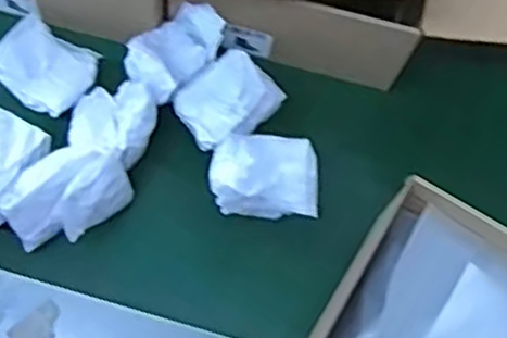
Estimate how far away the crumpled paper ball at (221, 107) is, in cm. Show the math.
Endpoints: (195, 142), (272, 78)
Physical size ≈ 9.9 cm
Apparent size = √((272 − 195)² + (142 − 78)²) = 100 px
Focal length ≈ 760 px
Distance from the camera = focal length × physical size ÷ apparent size = 760 × 9.9 ÷ 100 = 75.2 cm
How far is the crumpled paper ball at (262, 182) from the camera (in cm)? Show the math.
Endpoints: (207, 177), (318, 177)
Physical size ≈ 10.8 cm
Apparent size = 318 − 207 = 111 px
Distance from the camera = focal length × physical size ÷ apparent size = 760 × 10.8 ÷ 111 = 73.9 cm
